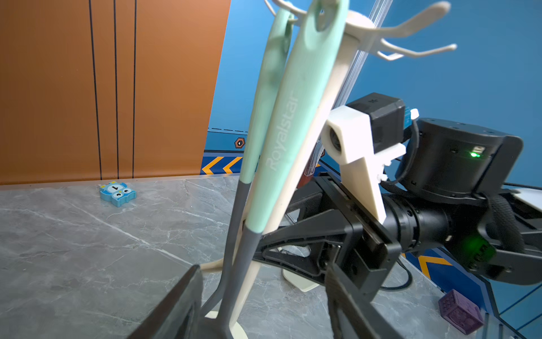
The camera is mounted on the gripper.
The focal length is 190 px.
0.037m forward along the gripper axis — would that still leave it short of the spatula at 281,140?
No.
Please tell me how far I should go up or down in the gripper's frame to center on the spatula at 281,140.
Up: 0.059m.
